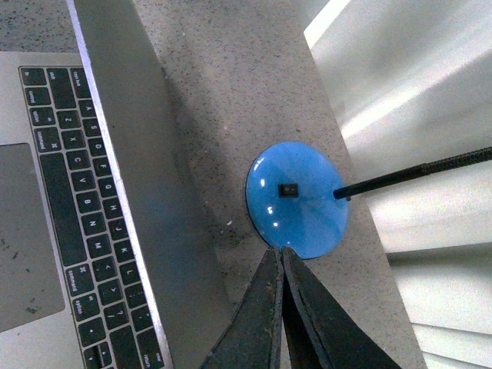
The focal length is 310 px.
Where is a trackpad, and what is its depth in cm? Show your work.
Location: (31, 296)
Edge pixels: (32, 158), (32, 320)
Apparent span = 320 - 158 = 162 px
Physical span ~ 12.3 cm
Depth = focal length * physical span / apparent span = 310 * 12.3 / 162 = 23.5 cm
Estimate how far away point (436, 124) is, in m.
0.336
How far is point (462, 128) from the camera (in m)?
0.321
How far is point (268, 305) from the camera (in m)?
0.072
